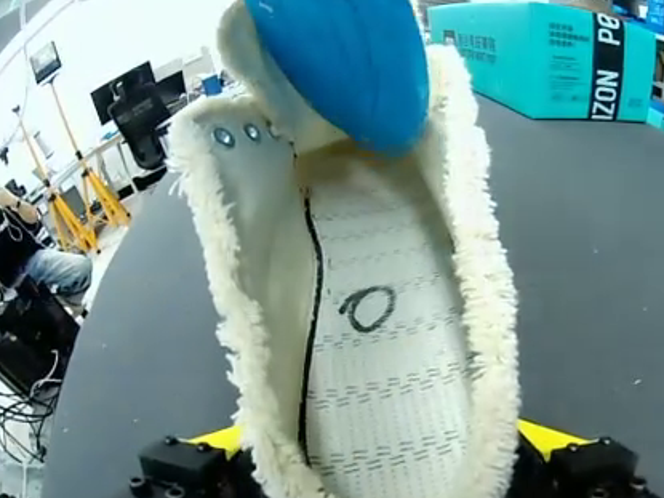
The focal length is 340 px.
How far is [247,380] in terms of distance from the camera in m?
0.07

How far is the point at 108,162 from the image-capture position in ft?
8.56

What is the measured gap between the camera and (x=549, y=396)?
97mm

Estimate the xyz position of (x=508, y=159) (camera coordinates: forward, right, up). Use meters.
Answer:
(0.247, 0.143, 0.080)

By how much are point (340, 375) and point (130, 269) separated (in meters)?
0.23

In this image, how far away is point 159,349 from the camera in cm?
16.6

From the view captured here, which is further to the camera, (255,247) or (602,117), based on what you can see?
(602,117)

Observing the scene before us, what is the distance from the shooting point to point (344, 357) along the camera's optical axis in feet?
0.33

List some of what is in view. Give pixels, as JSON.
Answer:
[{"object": "shoe", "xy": [362, 353]}]

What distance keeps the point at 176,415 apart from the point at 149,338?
2.47 inches

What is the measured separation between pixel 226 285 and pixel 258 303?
0.01 m

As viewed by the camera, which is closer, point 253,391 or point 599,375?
point 253,391

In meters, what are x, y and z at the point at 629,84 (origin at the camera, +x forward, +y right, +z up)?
(0.269, 0.365, 0.239)

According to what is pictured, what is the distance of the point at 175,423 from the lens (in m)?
0.13

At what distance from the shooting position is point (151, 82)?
7.064ft

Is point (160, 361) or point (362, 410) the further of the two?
point (160, 361)

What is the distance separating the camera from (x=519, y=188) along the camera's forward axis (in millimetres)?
209

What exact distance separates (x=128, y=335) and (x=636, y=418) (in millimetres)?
269
